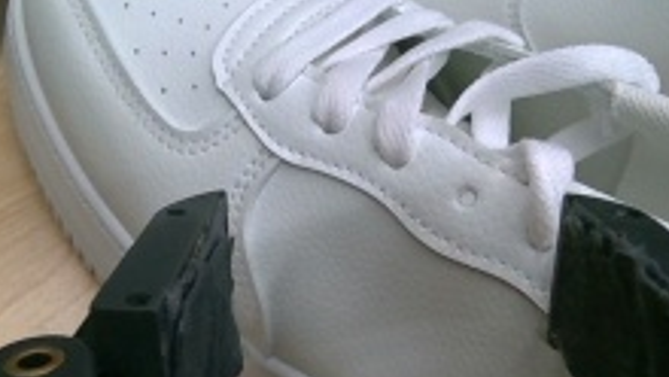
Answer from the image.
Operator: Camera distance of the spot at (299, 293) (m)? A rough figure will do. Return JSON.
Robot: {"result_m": 0.14}
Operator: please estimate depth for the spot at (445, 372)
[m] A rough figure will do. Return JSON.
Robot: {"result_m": 0.13}
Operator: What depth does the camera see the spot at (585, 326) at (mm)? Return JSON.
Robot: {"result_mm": 90}
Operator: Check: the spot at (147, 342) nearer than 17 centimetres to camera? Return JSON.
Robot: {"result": true}
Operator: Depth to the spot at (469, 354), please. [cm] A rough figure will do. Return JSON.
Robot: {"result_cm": 13}
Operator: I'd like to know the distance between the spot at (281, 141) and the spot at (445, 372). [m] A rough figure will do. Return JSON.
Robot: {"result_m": 0.06}
